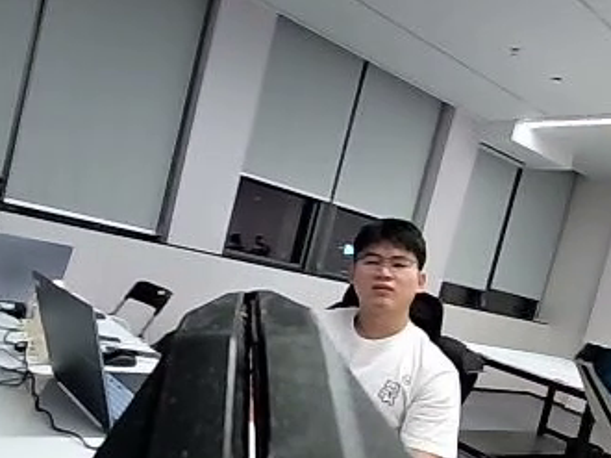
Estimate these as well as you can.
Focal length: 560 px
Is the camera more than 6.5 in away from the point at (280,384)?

nope

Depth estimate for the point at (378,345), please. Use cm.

The depth is 137.7 cm.

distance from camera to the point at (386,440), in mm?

65 mm, roughly.

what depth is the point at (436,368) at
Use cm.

It's about 136.2 cm away.

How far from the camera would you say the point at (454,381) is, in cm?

It's 136.6 cm away.

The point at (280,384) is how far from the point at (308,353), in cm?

Roughly 0.7 cm in a straight line.

